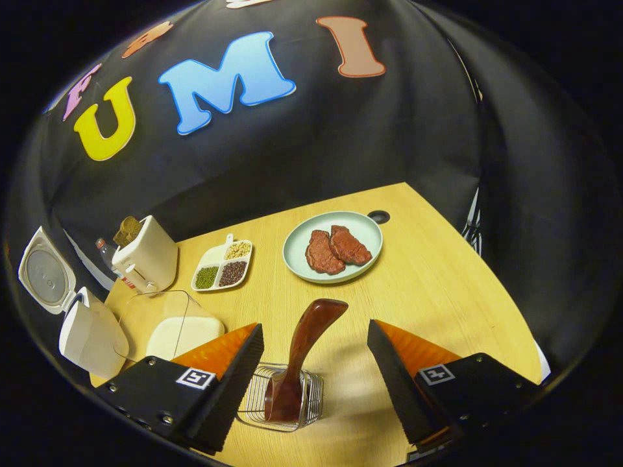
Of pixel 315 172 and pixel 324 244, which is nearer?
pixel 324 244

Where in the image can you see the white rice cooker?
(88,327)

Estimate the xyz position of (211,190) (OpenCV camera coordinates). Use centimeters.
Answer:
(-30.2, -14.9, 56.8)

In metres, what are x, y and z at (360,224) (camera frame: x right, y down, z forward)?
(0.104, -0.021, 0.432)

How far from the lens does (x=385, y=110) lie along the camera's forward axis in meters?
0.46

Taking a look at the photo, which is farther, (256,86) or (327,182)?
(327,182)

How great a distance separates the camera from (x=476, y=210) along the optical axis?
59.3 centimetres

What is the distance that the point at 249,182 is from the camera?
570 millimetres

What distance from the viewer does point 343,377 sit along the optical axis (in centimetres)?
20.9

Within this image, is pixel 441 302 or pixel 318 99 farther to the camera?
pixel 318 99

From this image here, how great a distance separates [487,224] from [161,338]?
3.465ft

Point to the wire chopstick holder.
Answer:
(312, 396)

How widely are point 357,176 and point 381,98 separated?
11.23 inches

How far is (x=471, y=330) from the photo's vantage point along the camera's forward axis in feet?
0.65

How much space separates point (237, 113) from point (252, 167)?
7.35 inches

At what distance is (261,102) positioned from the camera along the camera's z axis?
430mm

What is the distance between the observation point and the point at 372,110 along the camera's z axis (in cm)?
46.6

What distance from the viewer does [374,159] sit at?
1.837ft

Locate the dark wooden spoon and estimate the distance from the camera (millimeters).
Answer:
(302, 351), 144 millimeters

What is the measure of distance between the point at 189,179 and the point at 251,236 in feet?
0.95
